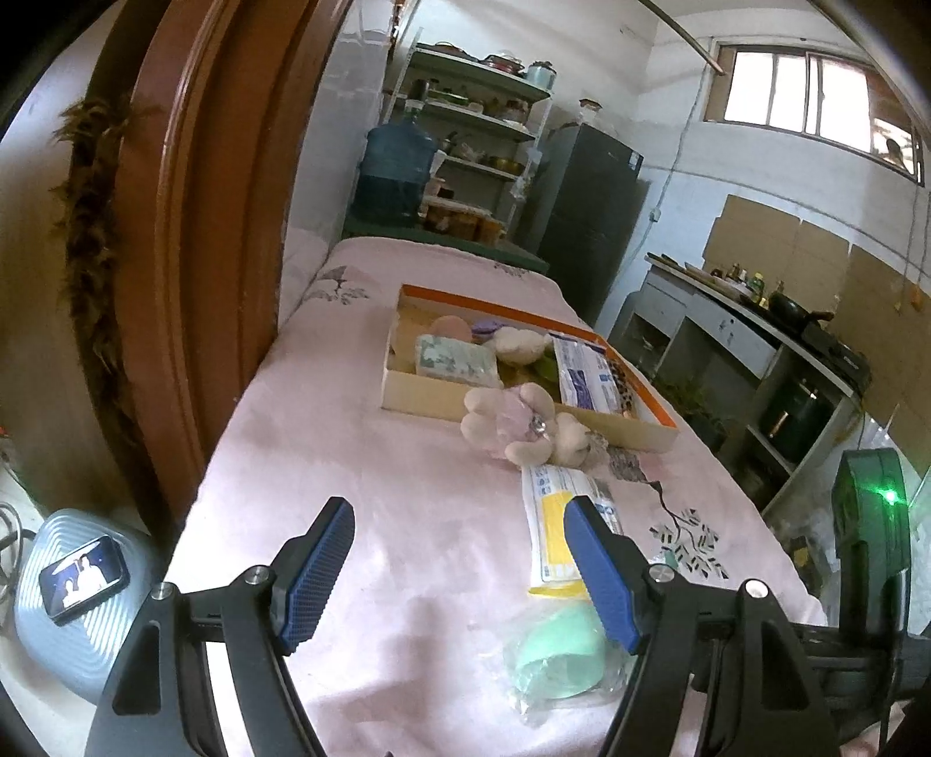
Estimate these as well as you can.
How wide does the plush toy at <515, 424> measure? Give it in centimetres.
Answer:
I'd put it at 5.9 centimetres.
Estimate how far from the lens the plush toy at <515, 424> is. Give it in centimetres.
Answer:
About 24.6 centimetres from the camera.
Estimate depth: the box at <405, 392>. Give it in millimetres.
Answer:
261 millimetres from the camera.
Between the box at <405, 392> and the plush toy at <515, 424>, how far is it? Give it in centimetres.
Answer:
That's roughly 8.3 centimetres.
